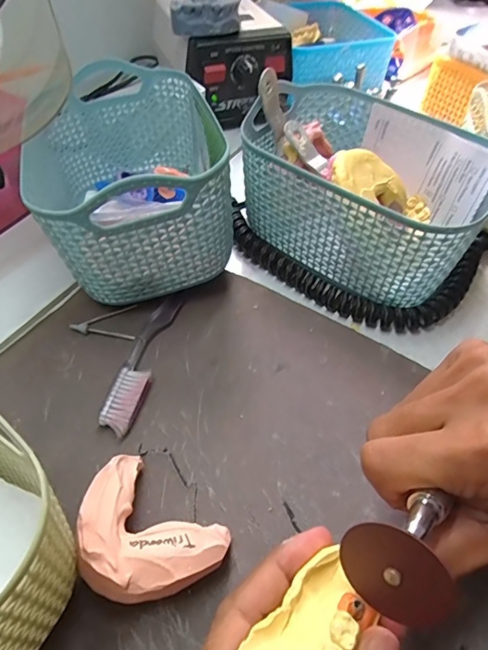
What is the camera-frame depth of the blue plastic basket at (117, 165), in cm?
31.4
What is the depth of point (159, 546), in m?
0.18
